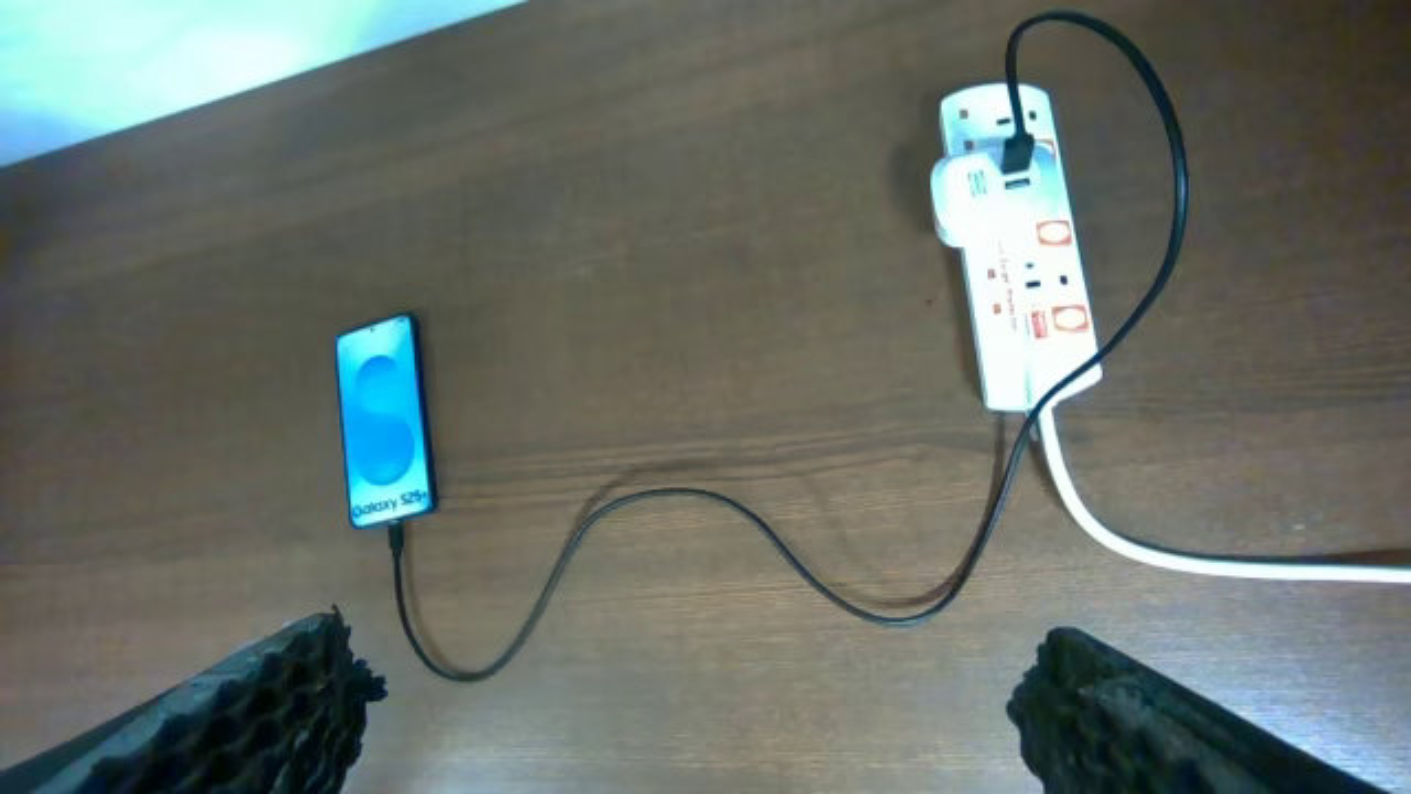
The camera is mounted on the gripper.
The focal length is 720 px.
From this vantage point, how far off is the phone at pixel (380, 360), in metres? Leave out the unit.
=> 0.565
